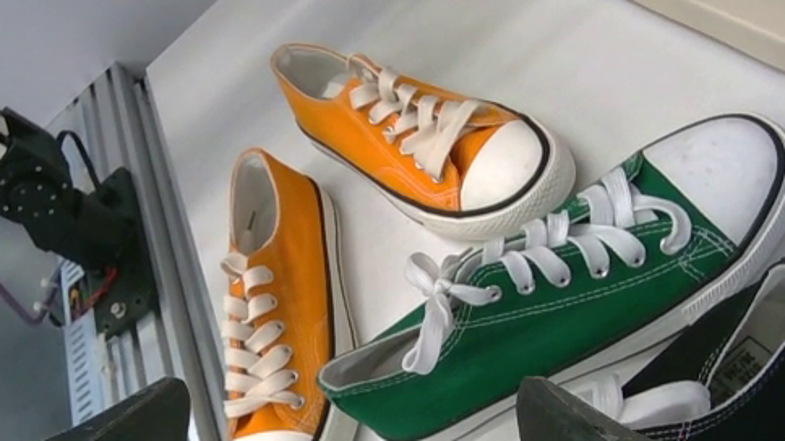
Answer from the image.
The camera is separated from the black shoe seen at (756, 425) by 24.7 cm.
